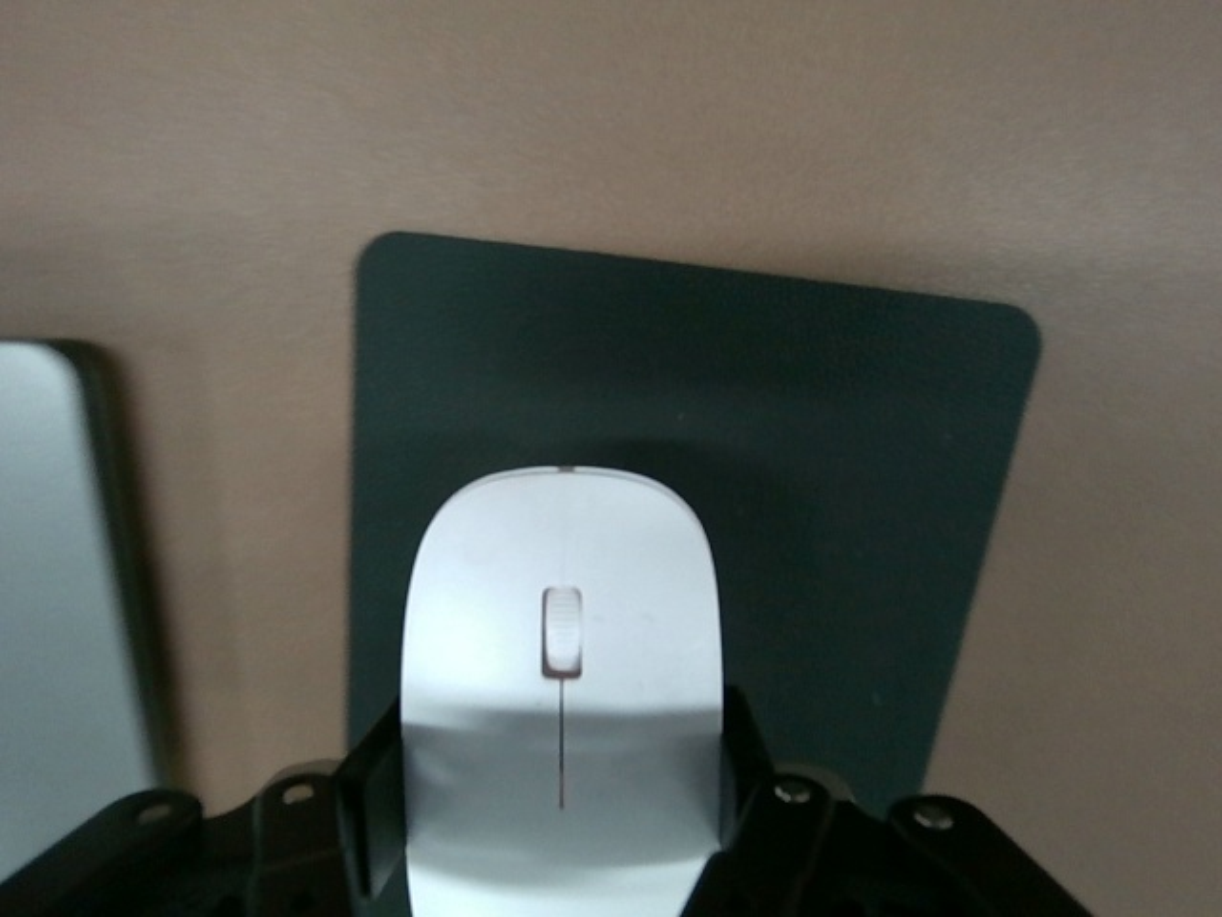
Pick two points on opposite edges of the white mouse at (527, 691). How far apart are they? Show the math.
Real size ≈ 5.5 cm
Opposite edges: (401, 691), (720, 691)
Size in pixels = 720 − 401 = 319 px
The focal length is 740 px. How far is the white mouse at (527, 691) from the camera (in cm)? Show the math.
Distance from the camera = focal length × real size / size in pixels = 740 × 5.5 / 319 = 12.8 cm
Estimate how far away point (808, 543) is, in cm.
19.2
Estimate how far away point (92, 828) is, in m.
0.10
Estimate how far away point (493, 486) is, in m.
0.13
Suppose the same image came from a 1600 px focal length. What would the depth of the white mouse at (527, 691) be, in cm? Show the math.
Distance from the camera = focal length × real size / size in pixels = 1600 × 5.5 / 319 = 27.6 cm
